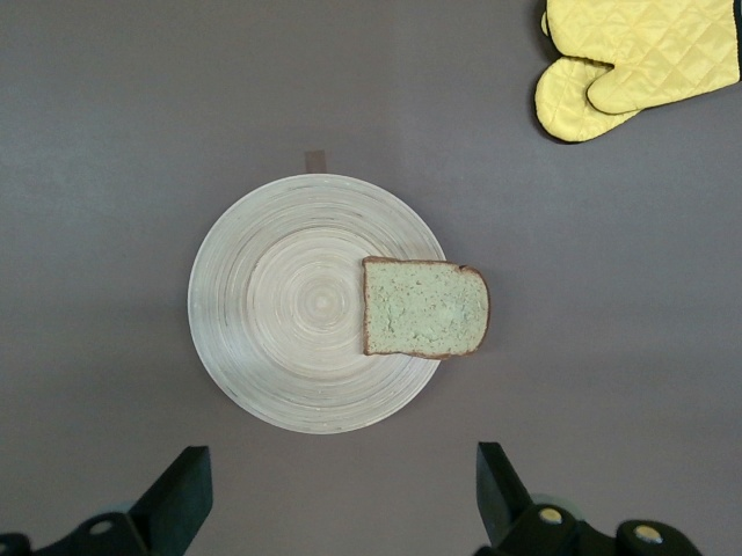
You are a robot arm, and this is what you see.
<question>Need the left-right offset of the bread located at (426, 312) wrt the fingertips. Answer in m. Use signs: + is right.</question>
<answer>0.067</answer>
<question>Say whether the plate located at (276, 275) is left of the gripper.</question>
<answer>Yes.</answer>
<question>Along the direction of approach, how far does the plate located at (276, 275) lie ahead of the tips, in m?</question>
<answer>0.376</answer>
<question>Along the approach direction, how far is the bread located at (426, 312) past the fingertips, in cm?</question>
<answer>34.2</answer>
